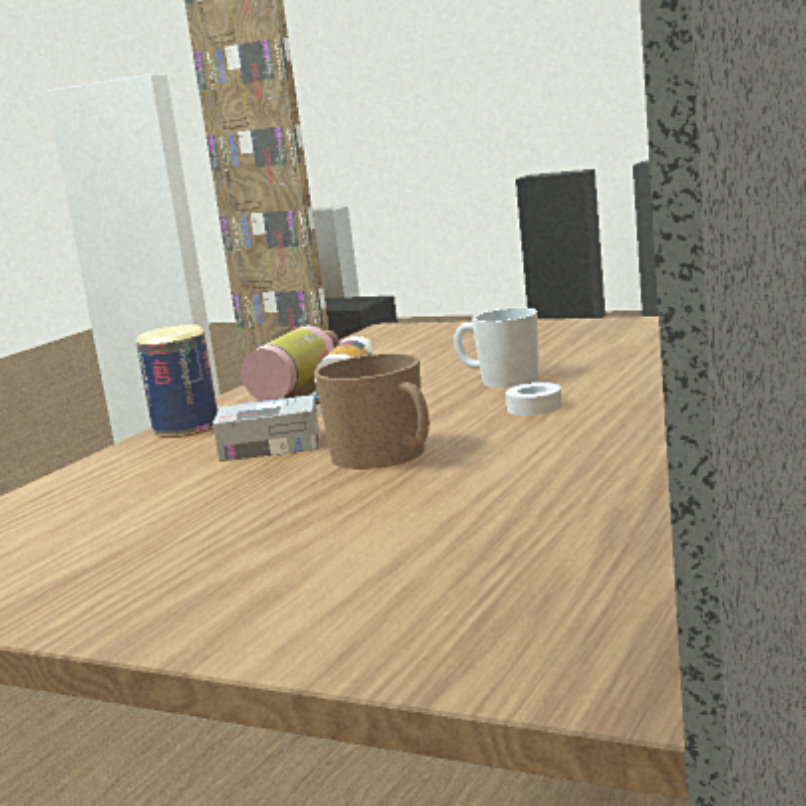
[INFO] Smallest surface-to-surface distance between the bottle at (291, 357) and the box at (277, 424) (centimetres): 14.6
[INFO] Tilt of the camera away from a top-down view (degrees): 76
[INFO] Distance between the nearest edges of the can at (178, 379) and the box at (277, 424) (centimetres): 6.1
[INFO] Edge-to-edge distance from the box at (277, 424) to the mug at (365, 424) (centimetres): 2.6
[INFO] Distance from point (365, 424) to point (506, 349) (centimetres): 28.6
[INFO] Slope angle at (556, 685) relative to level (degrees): 0
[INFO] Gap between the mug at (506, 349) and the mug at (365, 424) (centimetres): 19.1
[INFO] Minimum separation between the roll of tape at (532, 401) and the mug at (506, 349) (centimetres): 6.9
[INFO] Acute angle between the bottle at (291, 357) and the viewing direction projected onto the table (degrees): 23
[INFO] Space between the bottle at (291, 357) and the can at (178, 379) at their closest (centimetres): 6.9
